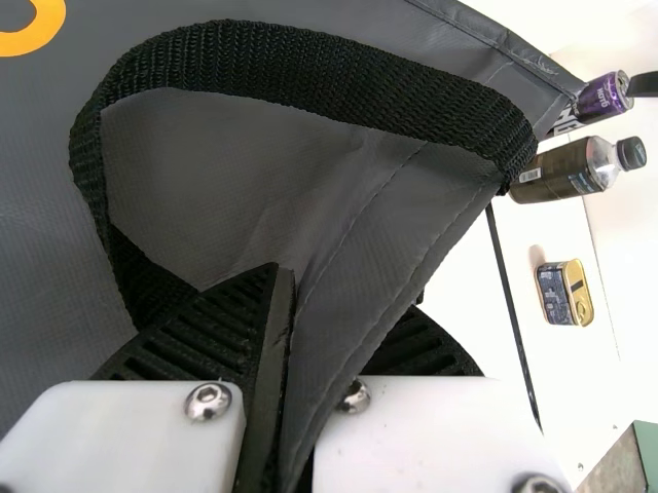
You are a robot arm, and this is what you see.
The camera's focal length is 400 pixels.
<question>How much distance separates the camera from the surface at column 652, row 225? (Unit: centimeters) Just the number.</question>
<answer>66.5</answer>
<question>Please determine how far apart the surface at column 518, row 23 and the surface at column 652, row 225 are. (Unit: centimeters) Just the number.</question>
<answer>40.3</answer>
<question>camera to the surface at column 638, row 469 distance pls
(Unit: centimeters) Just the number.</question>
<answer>231.5</answer>
